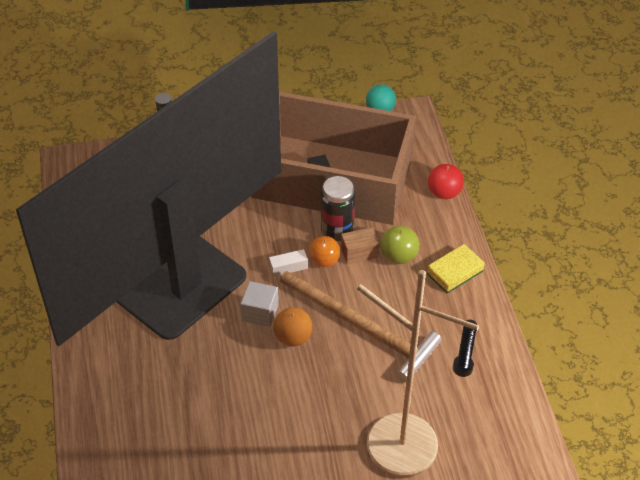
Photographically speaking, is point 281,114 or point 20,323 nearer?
point 281,114

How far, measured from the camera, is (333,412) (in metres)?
1.993

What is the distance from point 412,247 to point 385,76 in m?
1.760

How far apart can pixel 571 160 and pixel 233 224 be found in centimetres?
163.7

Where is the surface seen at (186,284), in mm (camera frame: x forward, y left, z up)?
(2128, 252, -84)

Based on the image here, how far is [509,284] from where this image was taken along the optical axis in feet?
10.661

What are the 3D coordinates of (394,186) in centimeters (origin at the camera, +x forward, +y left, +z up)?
(219.5, -14.5, 10.4)

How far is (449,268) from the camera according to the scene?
2.172m

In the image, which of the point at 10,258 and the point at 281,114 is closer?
the point at 281,114

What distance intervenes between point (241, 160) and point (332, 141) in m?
0.366

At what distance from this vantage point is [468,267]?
2174 mm

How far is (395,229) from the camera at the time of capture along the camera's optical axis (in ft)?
7.162

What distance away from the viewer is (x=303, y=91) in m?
3.784

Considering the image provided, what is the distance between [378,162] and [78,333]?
72.8 cm

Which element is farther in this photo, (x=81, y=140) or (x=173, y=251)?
(x=81, y=140)

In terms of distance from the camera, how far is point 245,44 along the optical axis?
155.17 inches

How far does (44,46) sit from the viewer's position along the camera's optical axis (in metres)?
3.929

